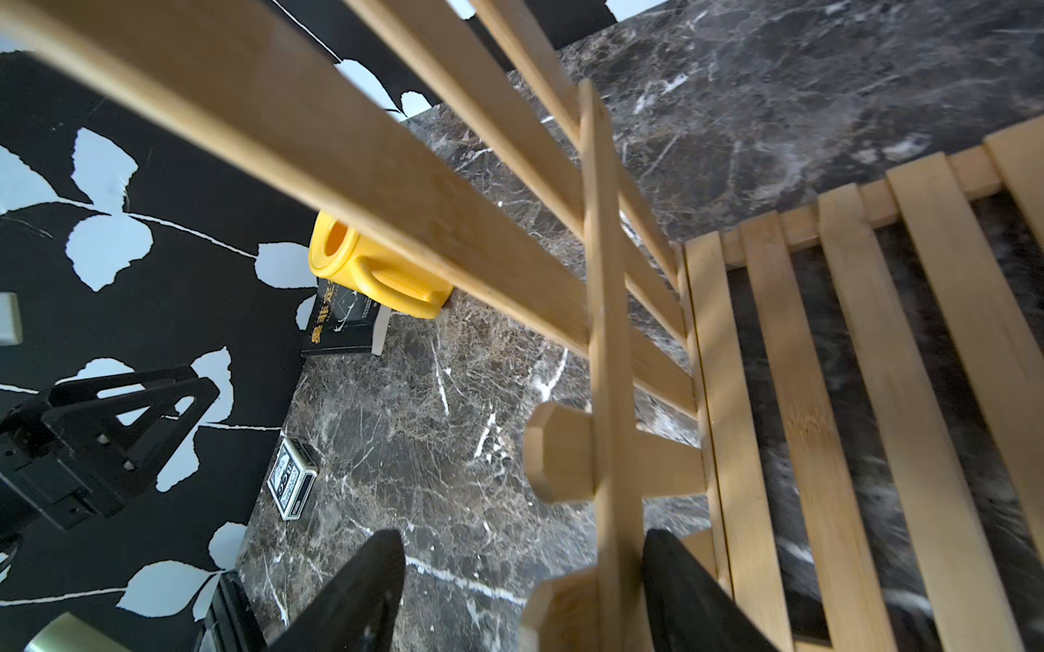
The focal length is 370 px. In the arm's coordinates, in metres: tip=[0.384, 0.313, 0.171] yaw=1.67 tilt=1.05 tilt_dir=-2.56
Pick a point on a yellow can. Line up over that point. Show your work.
Yellow can: pixel (349, 259)
Going straight down, the gripper lands at: (691, 525)
Offset right in the image ≈ -0.215 m
Offset up in the image ≈ 0.189 m
Image right, in the arm's axes = (cos(yaw), sin(yaw)) = (cos(1.67), sin(1.67)) = (-0.099, 0.995)
Image up, in the arm's axes = (-sin(yaw), cos(yaw)) = (-0.995, -0.099)
Move = offset right × image right + offset up × image up = -0.215 × (-0.099, 0.995) + 0.189 × (-0.995, -0.099) = (-0.167, -0.233) m
Goal = tip + move = (0.384, 0.313) + (-0.167, -0.233) = (0.217, 0.080) m
Length of the move = √((-0.167)² + (-0.233)²) = 0.287 m
Lined up before the move (within 0.02 m)? 0.287 ≥ 0.02, so no
